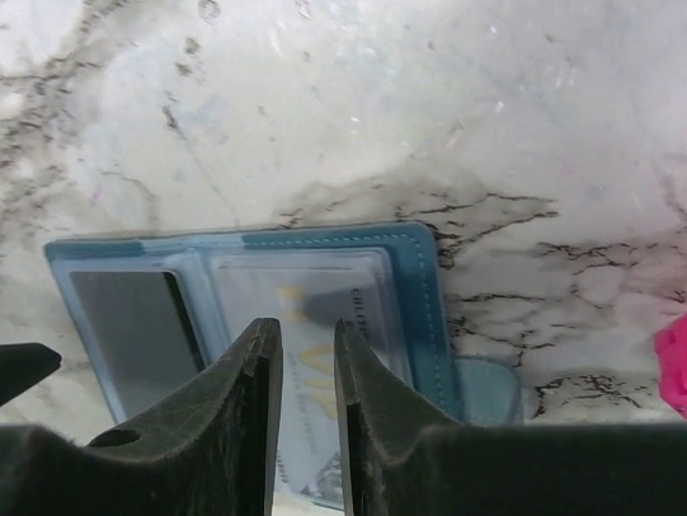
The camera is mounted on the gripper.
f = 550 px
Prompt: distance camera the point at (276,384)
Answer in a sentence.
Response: The point at (276,384) has a depth from the camera of 13.1 cm.

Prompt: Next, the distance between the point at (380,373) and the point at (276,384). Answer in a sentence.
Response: The point at (380,373) and the point at (276,384) are 3.6 cm apart.

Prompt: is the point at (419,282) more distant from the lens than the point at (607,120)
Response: Yes.

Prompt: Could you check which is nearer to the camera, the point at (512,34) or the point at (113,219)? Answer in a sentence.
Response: Checking the point at (512,34) against the point at (113,219), the one with less depth is the point at (512,34).

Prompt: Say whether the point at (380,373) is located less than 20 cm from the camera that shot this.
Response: Yes.

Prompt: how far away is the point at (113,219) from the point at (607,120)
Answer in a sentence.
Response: The Euclidean distance from the point at (607,120) to the point at (113,219) measures 15.7 cm.

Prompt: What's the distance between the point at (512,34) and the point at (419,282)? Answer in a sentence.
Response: The distance separating the point at (512,34) and the point at (419,282) is roughly 6.3 cm.

